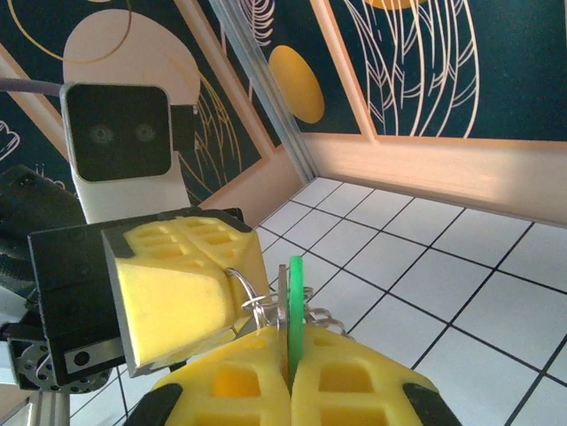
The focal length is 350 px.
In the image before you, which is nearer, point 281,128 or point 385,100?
point 385,100

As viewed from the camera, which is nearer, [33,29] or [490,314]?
[490,314]

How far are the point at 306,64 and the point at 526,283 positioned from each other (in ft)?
1.721

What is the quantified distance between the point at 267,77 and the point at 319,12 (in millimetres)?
249

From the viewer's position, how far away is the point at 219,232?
0.450 feet

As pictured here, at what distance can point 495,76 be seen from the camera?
42.3 centimetres

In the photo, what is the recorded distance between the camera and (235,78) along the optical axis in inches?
31.07

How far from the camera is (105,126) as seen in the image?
0.152m

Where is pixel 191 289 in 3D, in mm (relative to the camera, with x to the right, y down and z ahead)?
(-26, 20, 98)

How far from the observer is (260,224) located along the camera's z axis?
2.743 ft

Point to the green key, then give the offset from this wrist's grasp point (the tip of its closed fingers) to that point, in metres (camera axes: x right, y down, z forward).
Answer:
(294,297), offset (0.000, -0.018, -0.022)

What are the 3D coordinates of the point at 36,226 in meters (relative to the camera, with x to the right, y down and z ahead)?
(-0.142, 0.006, 0.200)

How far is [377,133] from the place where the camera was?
65.2 cm

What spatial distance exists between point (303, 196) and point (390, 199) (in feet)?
0.761

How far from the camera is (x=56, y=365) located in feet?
0.471

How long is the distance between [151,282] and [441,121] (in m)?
0.532

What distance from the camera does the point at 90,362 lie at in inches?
5.96

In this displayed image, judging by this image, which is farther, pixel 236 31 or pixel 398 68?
pixel 236 31
